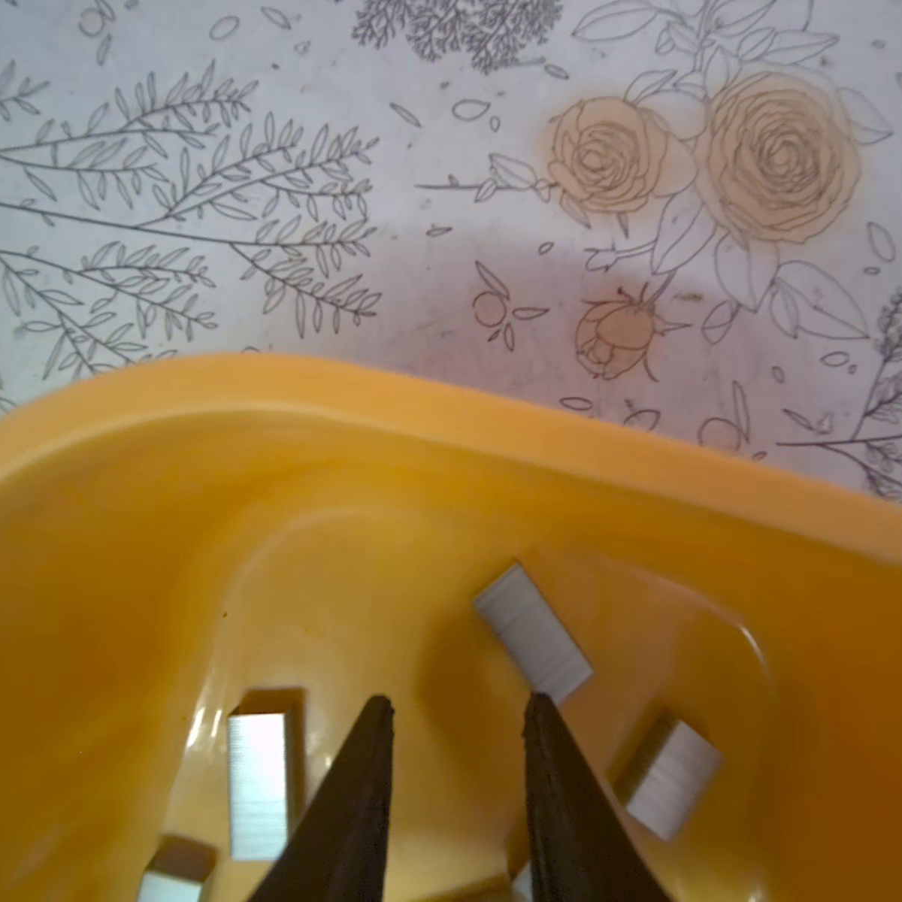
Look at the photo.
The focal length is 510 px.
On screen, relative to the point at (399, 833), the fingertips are higher.
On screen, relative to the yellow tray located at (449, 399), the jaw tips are lower.
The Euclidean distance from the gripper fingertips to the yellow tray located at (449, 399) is 2.8 inches.
